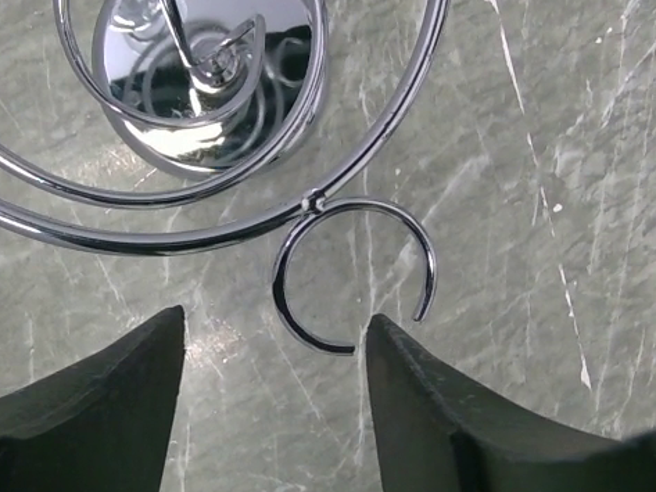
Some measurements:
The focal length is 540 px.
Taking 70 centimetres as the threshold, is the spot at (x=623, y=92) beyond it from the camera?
no
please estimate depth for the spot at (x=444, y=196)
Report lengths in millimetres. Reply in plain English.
From the viewpoint of this photo, the spot at (x=444, y=196) is 397 millimetres away.
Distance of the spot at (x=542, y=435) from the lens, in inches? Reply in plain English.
The camera sees the spot at (x=542, y=435) at a depth of 2.8 inches.
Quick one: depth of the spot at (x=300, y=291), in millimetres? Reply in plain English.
The depth of the spot at (x=300, y=291) is 386 millimetres.
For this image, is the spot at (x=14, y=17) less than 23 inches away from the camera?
yes
